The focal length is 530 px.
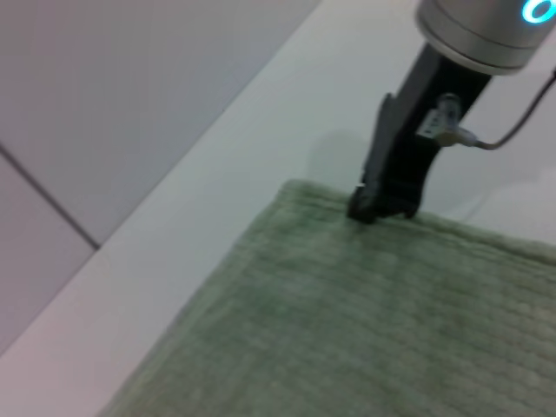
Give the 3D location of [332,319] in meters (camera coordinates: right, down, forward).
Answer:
(0.037, 0.068, 0.330)

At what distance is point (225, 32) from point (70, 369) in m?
0.318

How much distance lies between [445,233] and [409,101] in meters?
0.105

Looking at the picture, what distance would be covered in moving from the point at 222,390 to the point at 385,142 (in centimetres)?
17.6

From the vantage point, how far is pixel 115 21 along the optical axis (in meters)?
0.398

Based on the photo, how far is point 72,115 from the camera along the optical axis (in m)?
0.397

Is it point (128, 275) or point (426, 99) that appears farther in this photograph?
point (128, 275)

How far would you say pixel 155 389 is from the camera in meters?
0.341

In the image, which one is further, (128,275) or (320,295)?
(128,275)

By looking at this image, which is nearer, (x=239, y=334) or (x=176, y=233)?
(x=239, y=334)

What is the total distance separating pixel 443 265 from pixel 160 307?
0.201m

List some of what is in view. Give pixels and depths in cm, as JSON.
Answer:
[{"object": "grey panelled wall", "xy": [104, 103], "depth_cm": 41.4}, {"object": "towel", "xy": [366, 329], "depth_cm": 31.7}]

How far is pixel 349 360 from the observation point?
0.308 metres

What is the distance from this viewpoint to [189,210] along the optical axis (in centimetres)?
45.3

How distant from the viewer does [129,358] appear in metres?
0.368

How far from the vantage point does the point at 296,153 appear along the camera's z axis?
452 millimetres

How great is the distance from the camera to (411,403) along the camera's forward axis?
28.1 cm

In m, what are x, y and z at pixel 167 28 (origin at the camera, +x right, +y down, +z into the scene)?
(-0.086, -0.150, 0.438)
